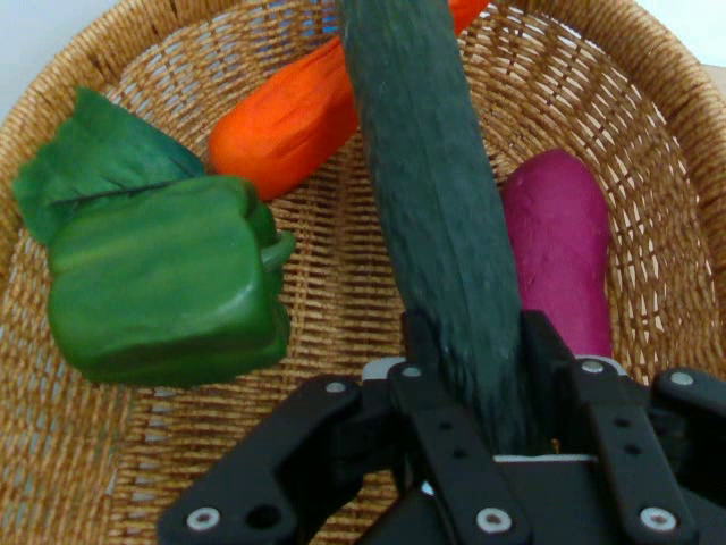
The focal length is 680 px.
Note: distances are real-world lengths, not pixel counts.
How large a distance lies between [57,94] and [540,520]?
0.243m

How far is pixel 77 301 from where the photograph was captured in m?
0.239

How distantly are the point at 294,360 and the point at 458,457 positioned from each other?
17.3 cm

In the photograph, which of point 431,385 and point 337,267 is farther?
point 337,267

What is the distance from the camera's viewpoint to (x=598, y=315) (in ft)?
0.801

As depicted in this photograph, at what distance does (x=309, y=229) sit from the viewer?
1.013ft

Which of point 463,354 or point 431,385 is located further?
point 463,354

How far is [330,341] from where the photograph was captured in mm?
283

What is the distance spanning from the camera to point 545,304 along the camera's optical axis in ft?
0.785

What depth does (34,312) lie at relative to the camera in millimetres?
260

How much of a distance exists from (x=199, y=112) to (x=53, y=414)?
14.8 cm

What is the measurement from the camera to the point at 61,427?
0.258 m

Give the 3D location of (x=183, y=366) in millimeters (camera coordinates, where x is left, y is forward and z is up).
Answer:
(67, 254, -35)

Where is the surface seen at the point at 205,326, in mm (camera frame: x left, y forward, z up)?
(54, 234, -19)

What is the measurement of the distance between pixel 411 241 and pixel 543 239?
81mm

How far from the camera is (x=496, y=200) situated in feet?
0.639

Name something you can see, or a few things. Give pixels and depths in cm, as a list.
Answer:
- green leaf (96, 159): 27.2 cm
- wicker basket (342, 308): 29.0 cm
- orange carrot (289, 119): 28.1 cm
- purple vegetable (562, 239): 24.9 cm
- long dark green cucumber (425, 193): 18.8 cm
- green pepper (160, 285): 23.8 cm
